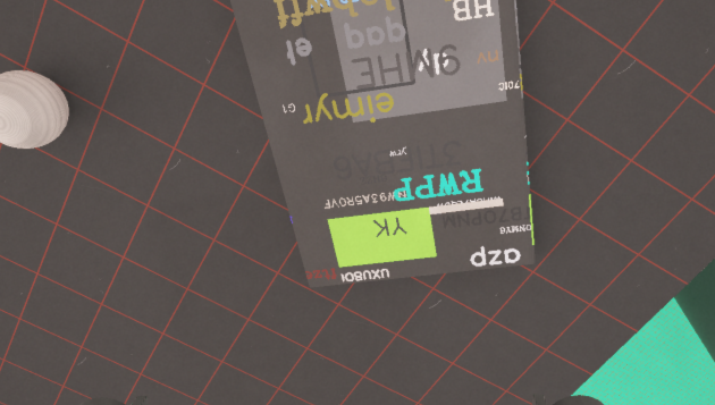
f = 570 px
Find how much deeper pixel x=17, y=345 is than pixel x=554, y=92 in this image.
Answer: My estimate is 12.5 cm.
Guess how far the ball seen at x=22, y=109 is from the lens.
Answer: Around 28.7 cm.
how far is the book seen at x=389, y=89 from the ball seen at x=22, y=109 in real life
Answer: Straight line: 17.9 cm.
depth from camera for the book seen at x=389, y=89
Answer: I'd say 28.7 cm.
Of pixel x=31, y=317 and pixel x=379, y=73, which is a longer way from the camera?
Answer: Pixel x=31, y=317.
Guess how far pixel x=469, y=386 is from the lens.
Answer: The depth is 38.5 cm.
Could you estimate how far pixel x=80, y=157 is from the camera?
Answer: Depth: 33.7 cm.
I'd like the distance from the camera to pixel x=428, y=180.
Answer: Its depth is about 30.8 cm.
